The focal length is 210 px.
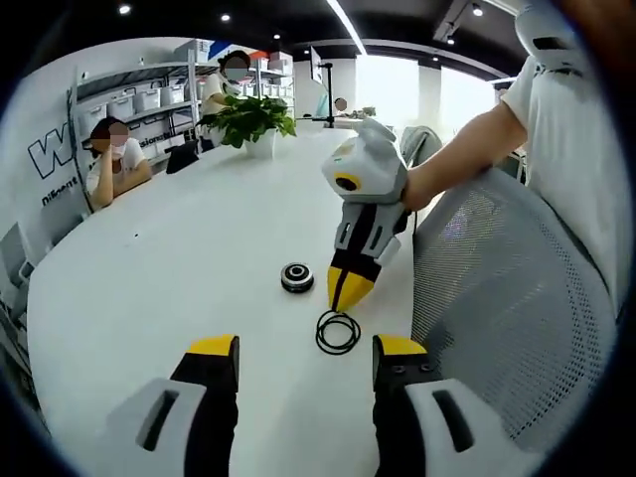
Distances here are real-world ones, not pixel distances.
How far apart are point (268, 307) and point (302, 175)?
1.614 feet

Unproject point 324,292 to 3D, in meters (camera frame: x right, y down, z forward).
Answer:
(0.013, 0.065, 0.271)

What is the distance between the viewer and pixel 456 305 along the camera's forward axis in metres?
0.210

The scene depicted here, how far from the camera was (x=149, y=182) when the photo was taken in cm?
77.6

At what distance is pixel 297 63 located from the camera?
13.663 ft

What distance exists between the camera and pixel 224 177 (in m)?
0.678

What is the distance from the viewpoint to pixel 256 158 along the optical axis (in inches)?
33.96

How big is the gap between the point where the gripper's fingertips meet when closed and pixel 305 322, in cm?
12.5

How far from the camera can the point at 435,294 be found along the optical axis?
25.2cm

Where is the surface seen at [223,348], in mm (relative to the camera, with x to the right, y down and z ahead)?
(-44, 51, 86)

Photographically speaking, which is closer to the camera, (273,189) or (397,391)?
(397,391)

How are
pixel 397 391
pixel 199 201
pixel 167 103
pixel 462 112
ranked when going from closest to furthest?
pixel 397 391, pixel 199 201, pixel 167 103, pixel 462 112

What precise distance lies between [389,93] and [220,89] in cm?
482.3

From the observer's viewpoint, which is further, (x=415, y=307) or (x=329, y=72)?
(x=329, y=72)

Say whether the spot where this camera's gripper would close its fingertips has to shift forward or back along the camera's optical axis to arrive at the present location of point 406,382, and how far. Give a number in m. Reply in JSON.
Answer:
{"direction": "back", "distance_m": 0.051}

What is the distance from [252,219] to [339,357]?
0.325 meters

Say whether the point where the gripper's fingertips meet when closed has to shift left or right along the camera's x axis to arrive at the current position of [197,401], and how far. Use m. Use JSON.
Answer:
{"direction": "left", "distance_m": 0.042}

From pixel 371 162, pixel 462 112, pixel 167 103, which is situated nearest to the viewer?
pixel 371 162

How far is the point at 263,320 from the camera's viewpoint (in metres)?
0.235

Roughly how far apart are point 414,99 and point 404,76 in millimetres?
709

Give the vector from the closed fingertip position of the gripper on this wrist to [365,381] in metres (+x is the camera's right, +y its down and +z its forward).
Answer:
(0.047, 0.080, 0.058)

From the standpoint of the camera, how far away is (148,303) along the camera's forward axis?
24.1 cm

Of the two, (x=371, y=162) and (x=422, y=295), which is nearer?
(x=371, y=162)

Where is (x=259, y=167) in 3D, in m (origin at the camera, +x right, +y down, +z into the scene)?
(-0.206, -0.285, 0.742)

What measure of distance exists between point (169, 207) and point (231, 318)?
0.468 metres

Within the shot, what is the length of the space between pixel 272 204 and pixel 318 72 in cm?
203.0

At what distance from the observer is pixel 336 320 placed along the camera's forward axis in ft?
0.772
